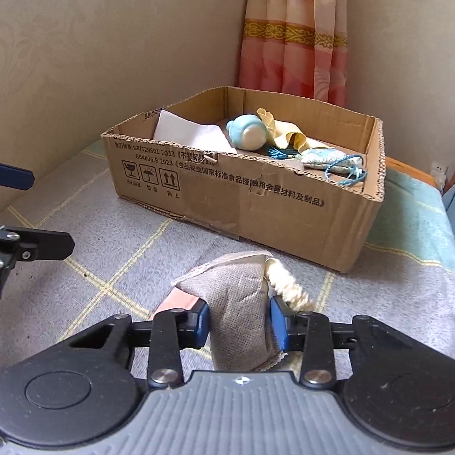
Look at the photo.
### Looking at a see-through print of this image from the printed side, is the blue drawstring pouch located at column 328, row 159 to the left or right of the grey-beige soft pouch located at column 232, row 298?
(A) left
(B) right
B

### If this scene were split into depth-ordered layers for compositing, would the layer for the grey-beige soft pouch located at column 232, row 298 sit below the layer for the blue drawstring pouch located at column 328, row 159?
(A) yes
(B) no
B

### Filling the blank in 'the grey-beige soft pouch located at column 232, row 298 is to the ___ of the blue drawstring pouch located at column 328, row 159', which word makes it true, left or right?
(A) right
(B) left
B

